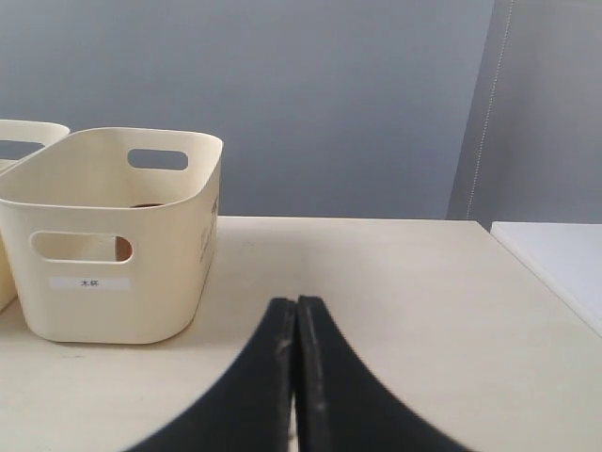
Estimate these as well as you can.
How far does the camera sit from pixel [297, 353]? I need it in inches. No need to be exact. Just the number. 4
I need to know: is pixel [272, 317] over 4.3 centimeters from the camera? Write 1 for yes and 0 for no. 1
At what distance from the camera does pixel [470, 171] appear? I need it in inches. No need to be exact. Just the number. 41
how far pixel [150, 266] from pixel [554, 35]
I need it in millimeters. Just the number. 855
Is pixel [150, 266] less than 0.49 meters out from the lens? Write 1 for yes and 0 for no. 1
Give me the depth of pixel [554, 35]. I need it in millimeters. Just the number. 873
